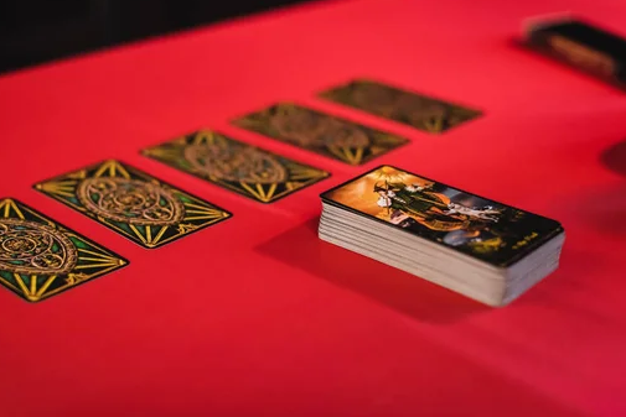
At full length, the tarot card near [445, 215] measures close to 12.0 centimeters.
End to end, the deck of tarot cards spans about 12.7 centimeters.
Along the camera's viewing axis, the tarot card near [445, 215] is 73.0 centimeters out.
distance from the tarot card near [445, 215] to the deck of tarot cards near [443, 233] is roughly 2.1 centimeters
